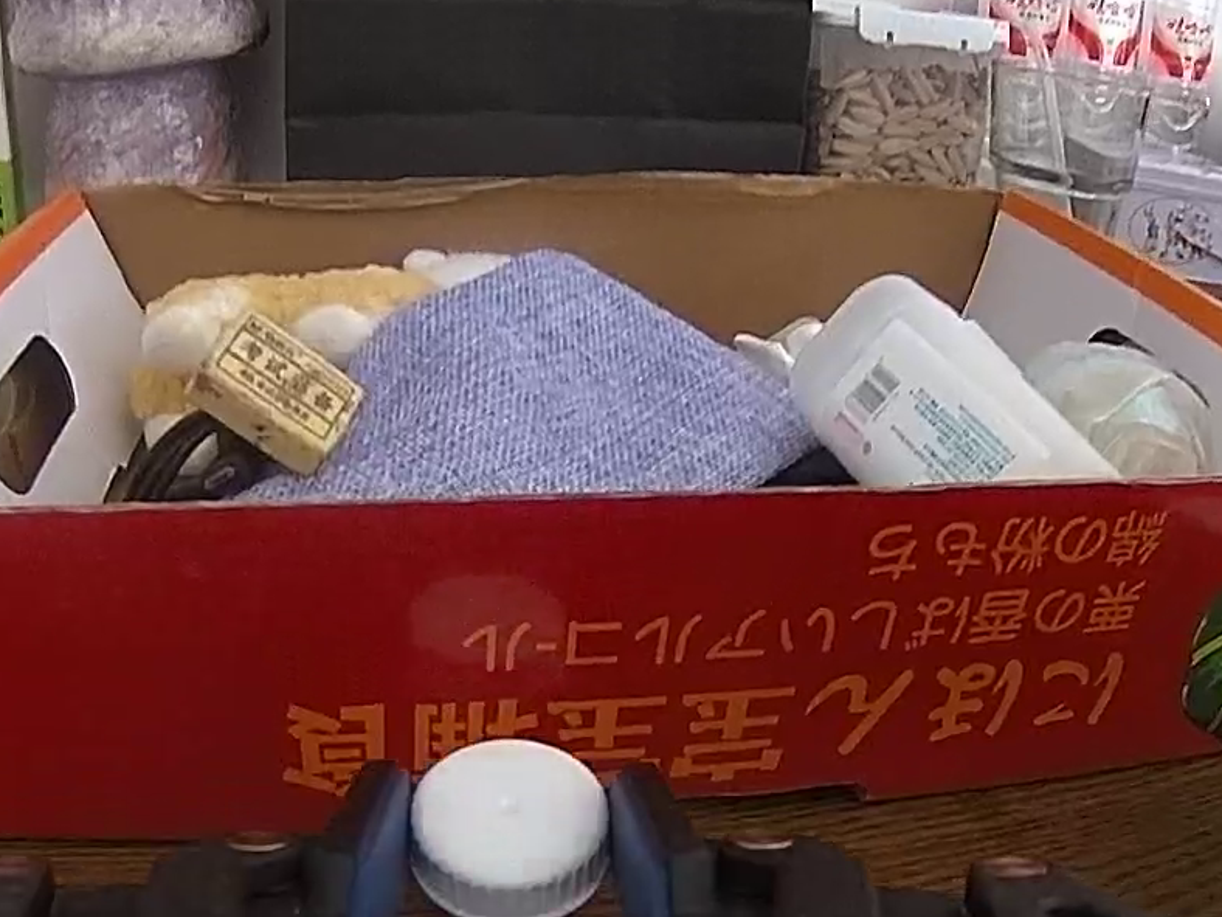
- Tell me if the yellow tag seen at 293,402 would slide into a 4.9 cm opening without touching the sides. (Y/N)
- Y
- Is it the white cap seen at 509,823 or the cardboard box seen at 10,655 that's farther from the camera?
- the cardboard box
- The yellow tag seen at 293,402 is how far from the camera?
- 23.0 cm
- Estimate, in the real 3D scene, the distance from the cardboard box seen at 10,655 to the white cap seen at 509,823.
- 9.2 cm
